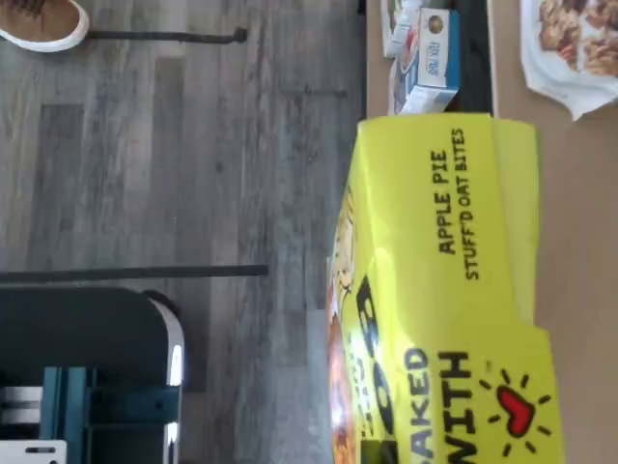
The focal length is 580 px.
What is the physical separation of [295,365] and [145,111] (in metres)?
0.558

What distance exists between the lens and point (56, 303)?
69.7cm

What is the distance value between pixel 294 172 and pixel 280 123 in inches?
4.06

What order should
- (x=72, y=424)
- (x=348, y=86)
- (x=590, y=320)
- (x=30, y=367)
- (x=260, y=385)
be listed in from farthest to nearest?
(x=348, y=86)
(x=260, y=385)
(x=30, y=367)
(x=72, y=424)
(x=590, y=320)

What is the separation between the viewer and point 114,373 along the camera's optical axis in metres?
0.677

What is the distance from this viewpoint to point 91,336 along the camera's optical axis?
0.688m

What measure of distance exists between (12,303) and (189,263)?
0.383 m

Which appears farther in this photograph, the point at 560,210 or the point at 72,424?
the point at 72,424

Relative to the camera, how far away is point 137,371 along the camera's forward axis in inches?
26.72

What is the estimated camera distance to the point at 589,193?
33.5 cm

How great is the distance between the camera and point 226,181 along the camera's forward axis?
3.575 ft

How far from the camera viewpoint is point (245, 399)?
1002mm

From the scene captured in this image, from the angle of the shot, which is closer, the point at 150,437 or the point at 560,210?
the point at 560,210

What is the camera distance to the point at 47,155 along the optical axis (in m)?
1.094

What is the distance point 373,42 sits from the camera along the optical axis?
3.543 ft

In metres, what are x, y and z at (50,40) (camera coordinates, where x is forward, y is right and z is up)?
(1.116, -0.508, 0.385)

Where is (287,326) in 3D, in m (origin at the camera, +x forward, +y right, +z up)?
(1.033, -0.053, -0.148)

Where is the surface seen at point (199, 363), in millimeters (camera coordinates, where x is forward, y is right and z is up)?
(1013, -205, -210)

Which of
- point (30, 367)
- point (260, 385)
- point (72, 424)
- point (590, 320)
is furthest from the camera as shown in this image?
point (260, 385)

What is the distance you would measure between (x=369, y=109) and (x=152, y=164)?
0.416 metres

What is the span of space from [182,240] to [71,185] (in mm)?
230

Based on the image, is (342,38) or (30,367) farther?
(342,38)

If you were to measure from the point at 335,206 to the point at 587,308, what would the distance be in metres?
0.784
